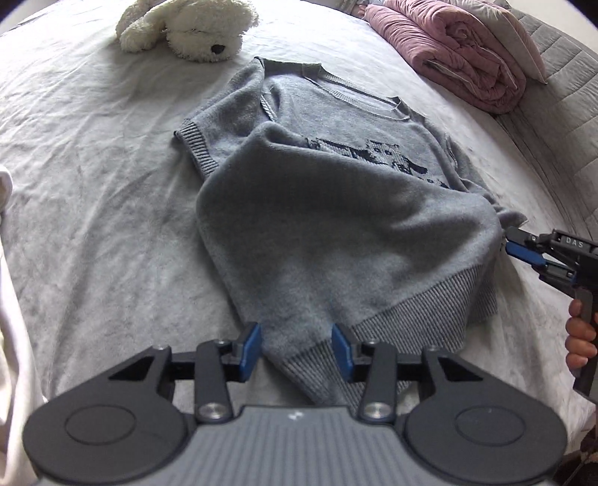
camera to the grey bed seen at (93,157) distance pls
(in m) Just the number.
0.187

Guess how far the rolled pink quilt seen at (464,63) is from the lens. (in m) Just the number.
0.633

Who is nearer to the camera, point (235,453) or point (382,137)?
point (235,453)

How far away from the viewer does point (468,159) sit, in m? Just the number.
0.388

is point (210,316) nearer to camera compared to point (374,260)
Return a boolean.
true

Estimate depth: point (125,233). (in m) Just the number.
0.172

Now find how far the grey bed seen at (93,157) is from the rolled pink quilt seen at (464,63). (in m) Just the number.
1.054

